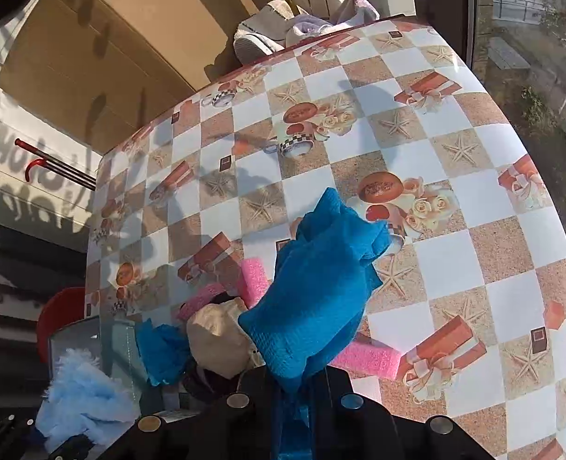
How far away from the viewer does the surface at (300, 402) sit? 3.4 inches
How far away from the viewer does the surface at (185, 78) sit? 24.4 inches
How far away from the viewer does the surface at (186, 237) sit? 16.1 inches
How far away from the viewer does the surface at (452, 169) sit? 11.5 inches
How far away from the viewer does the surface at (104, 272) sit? 18.6 inches
